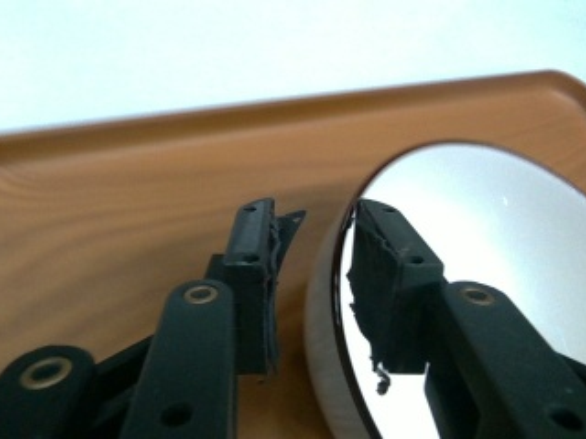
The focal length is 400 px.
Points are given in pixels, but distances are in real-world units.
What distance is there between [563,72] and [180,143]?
0.953 ft

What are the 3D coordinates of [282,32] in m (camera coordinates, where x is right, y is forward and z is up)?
(-0.006, 0.228, 0.108)

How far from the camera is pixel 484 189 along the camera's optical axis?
16.8cm

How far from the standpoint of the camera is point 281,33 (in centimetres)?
22.7

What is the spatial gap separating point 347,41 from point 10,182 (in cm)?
19.3

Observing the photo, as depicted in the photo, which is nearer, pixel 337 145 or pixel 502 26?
pixel 337 145

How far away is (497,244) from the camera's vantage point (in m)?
0.173

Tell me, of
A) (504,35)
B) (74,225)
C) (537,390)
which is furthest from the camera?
(504,35)

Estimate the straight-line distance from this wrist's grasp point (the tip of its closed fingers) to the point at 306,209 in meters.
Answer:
0.066

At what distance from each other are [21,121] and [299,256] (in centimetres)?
12.7

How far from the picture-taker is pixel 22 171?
0.481 feet

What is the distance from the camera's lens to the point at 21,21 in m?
0.179

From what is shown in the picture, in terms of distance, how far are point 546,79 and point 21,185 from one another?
0.313 metres

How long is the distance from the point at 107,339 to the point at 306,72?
0.543ft

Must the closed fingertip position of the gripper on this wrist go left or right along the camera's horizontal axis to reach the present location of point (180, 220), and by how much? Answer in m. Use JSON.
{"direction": "left", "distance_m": 0.051}

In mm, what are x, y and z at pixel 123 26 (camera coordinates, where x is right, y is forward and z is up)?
(-85, 195, 97)

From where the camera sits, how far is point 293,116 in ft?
0.638

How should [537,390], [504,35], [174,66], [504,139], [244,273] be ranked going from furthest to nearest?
1. [504,35]
2. [504,139]
3. [174,66]
4. [244,273]
5. [537,390]

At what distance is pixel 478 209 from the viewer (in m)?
0.171

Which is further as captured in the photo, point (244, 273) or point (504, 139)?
point (504, 139)

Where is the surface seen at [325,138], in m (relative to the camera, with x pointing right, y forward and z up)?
(0.016, 0.199, 0.040)

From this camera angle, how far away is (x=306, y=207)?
0.583 ft

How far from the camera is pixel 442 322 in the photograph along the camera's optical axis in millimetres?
70

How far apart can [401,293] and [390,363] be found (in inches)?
0.60

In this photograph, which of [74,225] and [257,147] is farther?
[257,147]

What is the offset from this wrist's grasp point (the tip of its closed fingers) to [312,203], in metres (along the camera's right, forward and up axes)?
(0.003, 0.068, 0.009)

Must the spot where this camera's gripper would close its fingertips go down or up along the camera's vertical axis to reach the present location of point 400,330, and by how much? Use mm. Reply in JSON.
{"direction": "down", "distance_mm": 20}
